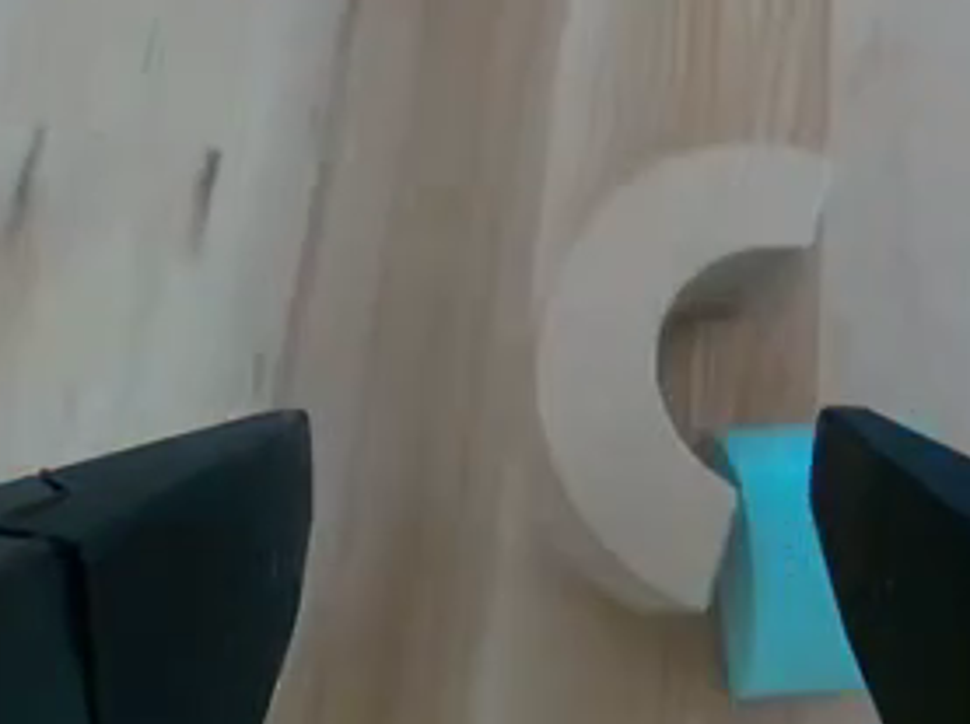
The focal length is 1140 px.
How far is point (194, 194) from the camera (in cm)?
16.9
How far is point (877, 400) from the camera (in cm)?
16.7
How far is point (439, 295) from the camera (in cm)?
16.7
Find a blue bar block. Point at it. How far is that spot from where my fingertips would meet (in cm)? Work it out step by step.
Where the fingertips would meet: pixel (564, 464), depth ≈ 11.0 cm
Blue bar block: pixel (786, 652), depth ≈ 14.2 cm
Forward = object depth - fingertip depth = 14.2 - 11.0 = 3.2 cm
Right of the fingertips ≈ 3.1 cm
Down from the fingertips ≈ 3.0 cm
Distance = √(forward² + right² + down²) = √(3.2² + 3.1² + 3.0²) = 5.4 cm
